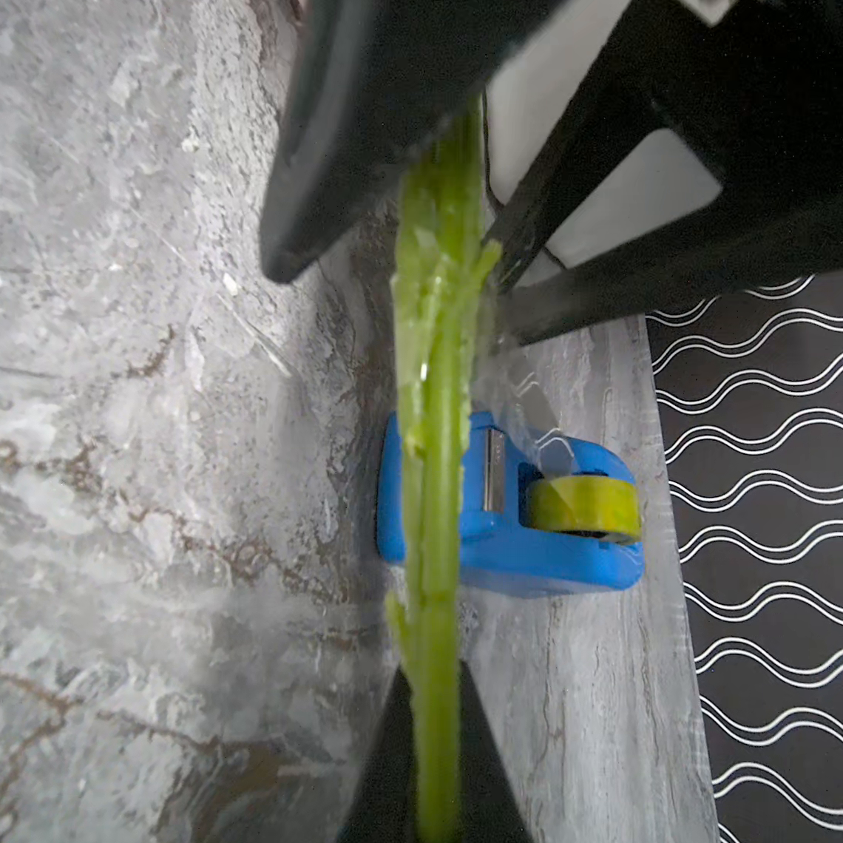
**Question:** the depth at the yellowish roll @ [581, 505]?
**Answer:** The range from the camera to the yellowish roll @ [581, 505] is 18.0 centimetres.

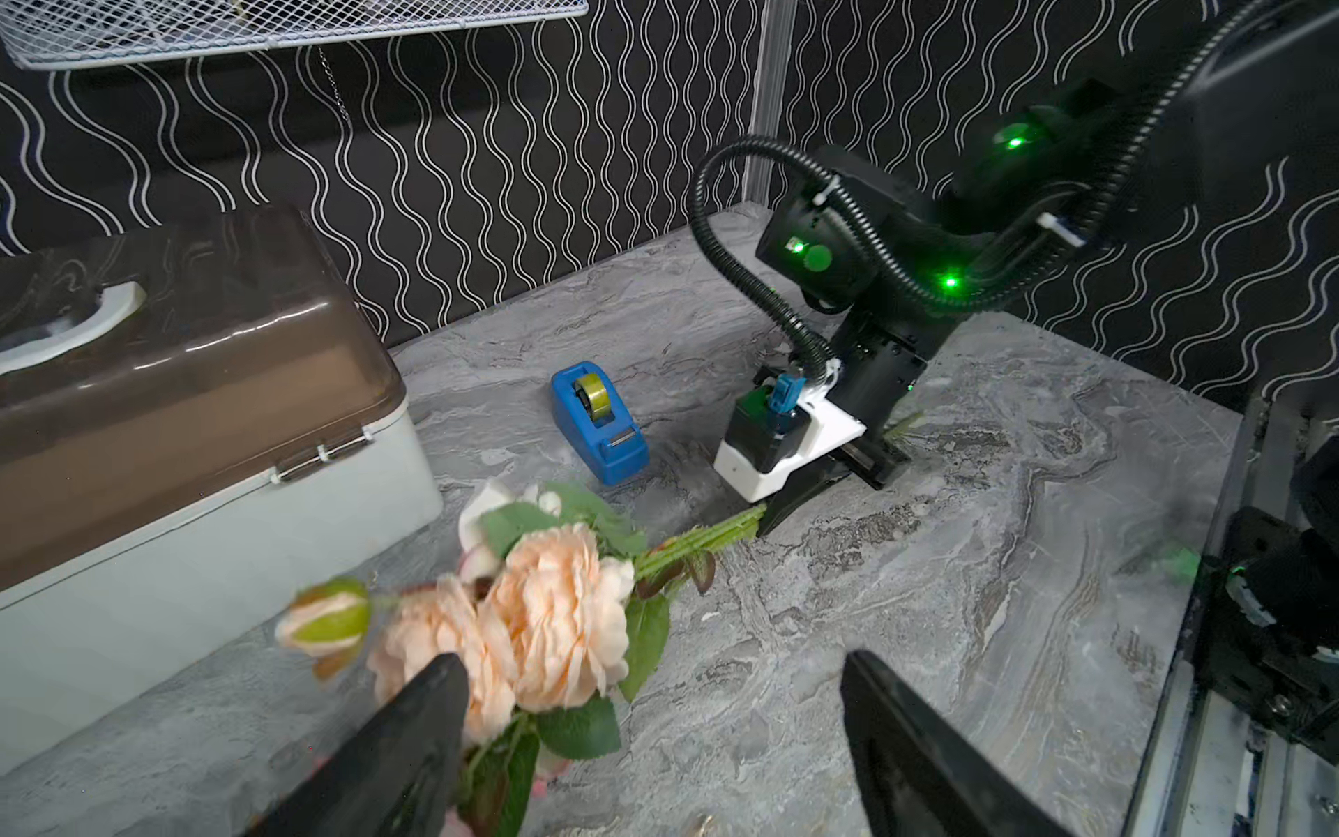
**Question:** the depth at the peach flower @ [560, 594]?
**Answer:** The range from the camera to the peach flower @ [560, 594] is 19.5 centimetres.

